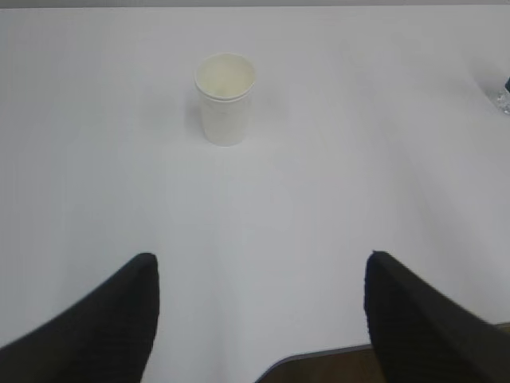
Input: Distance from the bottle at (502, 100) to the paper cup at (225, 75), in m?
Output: They're about 0.397 m apart.
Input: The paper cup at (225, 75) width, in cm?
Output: 5.3 cm
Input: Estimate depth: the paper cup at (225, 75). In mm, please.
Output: The camera is 458 mm from the paper cup at (225, 75).
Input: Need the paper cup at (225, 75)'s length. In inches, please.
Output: It's about 4.1 in long.
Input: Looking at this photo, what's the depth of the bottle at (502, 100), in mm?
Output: It's 559 mm away.
